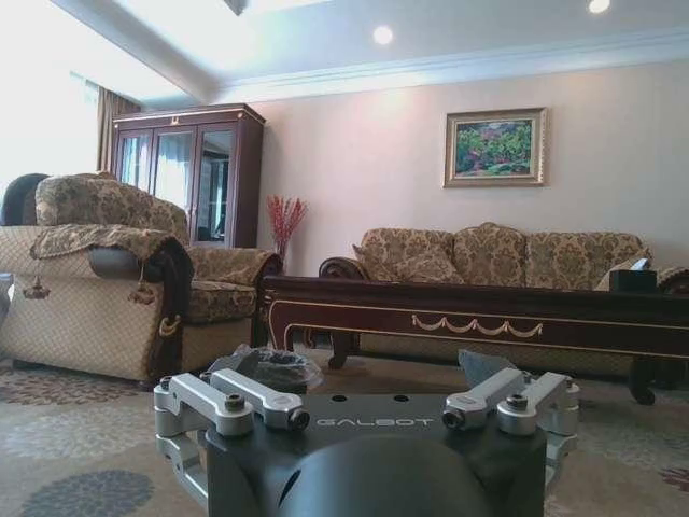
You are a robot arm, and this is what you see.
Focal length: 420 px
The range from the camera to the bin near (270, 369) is 1.10 m.
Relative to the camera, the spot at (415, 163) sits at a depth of 3.64 m.
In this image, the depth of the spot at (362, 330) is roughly 1.61 m.
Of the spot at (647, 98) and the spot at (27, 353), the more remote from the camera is the spot at (647, 98).
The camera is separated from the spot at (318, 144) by 3.94 m.
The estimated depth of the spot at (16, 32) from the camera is 3.21 m.
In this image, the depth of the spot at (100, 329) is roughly 1.75 m.
